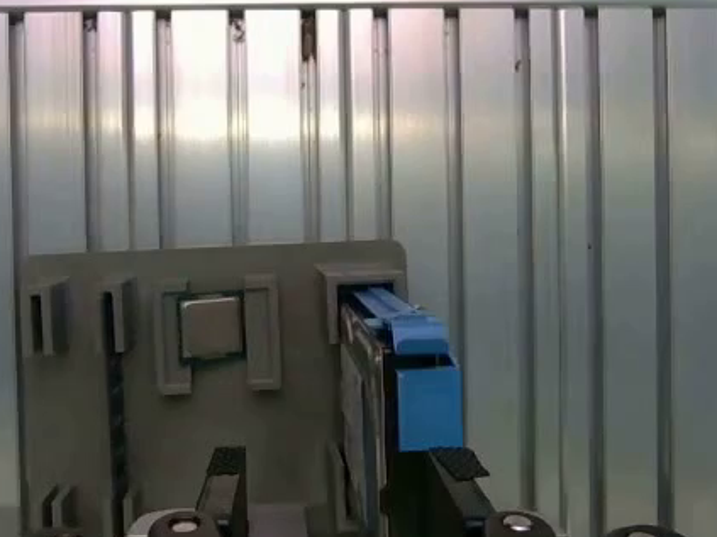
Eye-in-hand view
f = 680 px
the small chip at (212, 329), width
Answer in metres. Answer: 0.032 m
